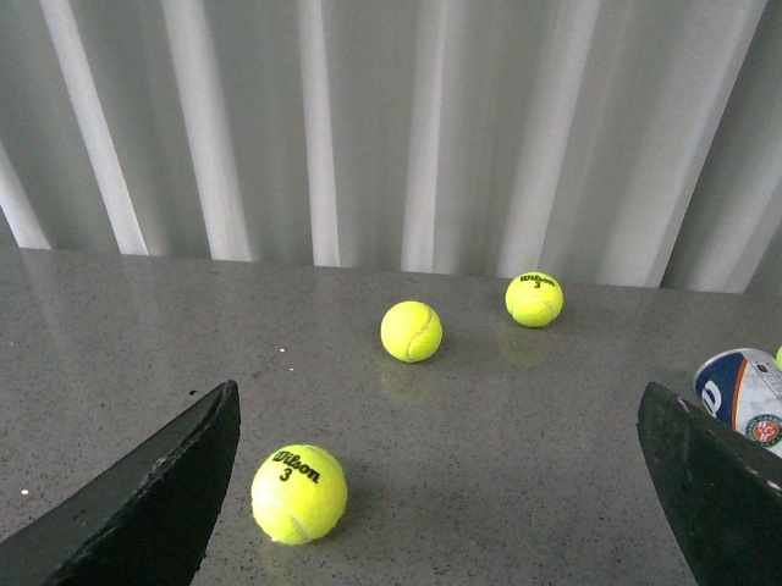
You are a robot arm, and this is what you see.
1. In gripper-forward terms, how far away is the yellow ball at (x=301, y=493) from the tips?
13.7cm ahead.
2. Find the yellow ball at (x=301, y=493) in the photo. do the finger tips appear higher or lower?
The finger tips are higher in the photo.
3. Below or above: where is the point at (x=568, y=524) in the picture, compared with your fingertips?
The point at (x=568, y=524) appears below the fingertips in the picture.
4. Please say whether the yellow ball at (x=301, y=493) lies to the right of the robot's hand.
no
